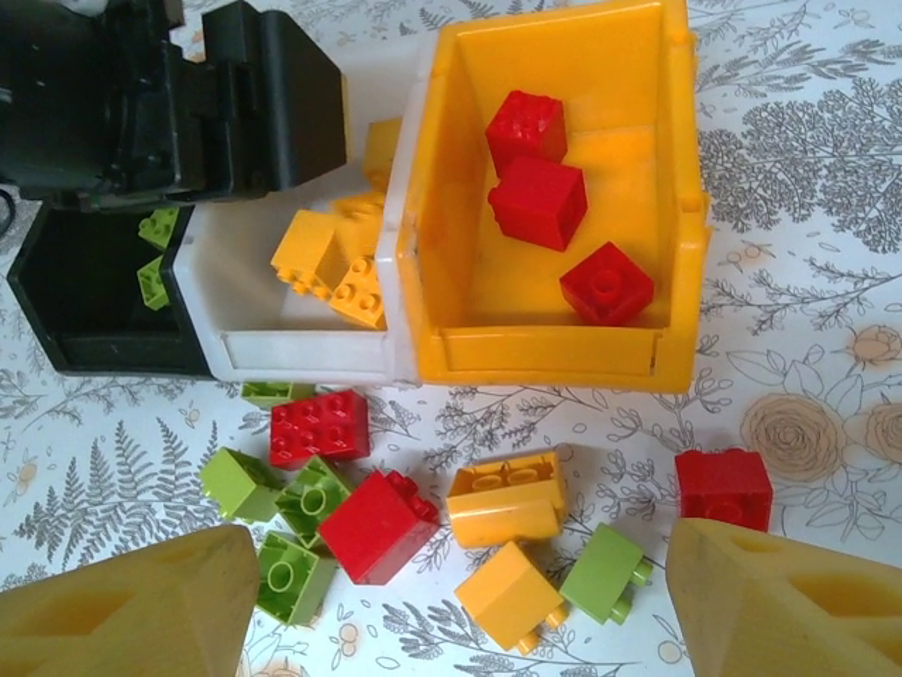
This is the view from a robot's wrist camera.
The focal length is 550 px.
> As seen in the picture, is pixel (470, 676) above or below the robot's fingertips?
In the picture, pixel (470, 676) is below the robot's fingertips.
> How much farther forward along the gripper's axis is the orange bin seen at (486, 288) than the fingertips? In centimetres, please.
Close to 21.5 centimetres.
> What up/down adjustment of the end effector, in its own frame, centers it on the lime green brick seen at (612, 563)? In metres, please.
The gripper should go 0.093 metres down.
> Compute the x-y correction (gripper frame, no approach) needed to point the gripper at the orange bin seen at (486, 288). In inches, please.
Move the gripper 0.7 inches right and 1.2 inches down.
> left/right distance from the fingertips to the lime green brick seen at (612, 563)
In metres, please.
About 0.059 metres right.
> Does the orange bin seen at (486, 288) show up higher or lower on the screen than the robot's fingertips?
In the 2D image, the orange bin seen at (486, 288) appears higher than the robot's fingertips.
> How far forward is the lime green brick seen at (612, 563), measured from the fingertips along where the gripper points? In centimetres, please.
Something like 8.1 centimetres.
